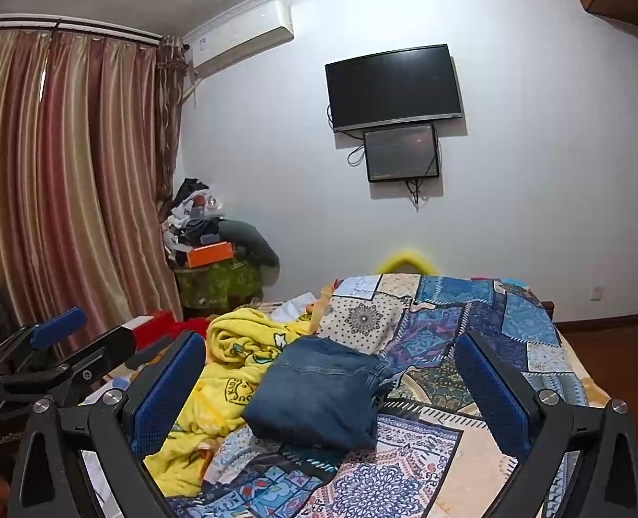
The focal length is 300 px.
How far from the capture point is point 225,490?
37.2 cm

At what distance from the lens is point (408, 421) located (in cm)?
43.8

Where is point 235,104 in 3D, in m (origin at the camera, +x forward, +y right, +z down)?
(1.858, -0.610, -1.104)

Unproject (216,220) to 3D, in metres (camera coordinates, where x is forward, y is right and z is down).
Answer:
(1.771, -0.644, -0.237)

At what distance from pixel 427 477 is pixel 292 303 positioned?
3.297ft

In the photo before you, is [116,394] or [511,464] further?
[511,464]

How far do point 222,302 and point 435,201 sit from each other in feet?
4.47

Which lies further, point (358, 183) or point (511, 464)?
point (358, 183)

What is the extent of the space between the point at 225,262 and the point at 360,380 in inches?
56.00

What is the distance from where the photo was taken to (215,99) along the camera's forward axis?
1.92m

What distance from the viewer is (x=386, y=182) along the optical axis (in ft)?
5.24

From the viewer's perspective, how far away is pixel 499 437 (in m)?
0.07

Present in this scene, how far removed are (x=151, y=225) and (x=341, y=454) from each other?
1.88 metres

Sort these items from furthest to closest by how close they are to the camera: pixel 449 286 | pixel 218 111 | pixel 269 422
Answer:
pixel 218 111, pixel 449 286, pixel 269 422

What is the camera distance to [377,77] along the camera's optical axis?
1383 millimetres

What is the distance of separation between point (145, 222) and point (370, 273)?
1517mm

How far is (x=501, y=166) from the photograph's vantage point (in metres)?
1.31

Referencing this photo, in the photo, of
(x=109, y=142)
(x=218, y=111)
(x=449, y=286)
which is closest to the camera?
(x=449, y=286)

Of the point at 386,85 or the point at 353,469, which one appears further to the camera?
the point at 386,85

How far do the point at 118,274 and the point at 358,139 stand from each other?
171.1 centimetres

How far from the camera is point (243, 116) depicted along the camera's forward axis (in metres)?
1.85

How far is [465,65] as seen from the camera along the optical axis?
4.000 ft

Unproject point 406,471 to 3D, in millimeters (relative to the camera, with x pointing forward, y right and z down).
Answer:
(348, 128, 322)
